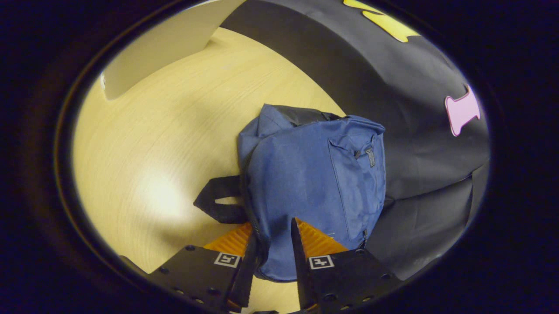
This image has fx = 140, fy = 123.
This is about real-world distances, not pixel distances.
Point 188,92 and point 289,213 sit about 232 mm from each other.
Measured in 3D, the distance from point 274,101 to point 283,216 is 209 mm.
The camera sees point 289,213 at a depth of 162 mm.
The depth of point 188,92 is 145 mm.
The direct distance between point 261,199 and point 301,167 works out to 74 mm.
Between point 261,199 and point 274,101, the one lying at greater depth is point 274,101.
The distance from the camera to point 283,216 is 156 mm.
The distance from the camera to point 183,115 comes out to 140 mm.
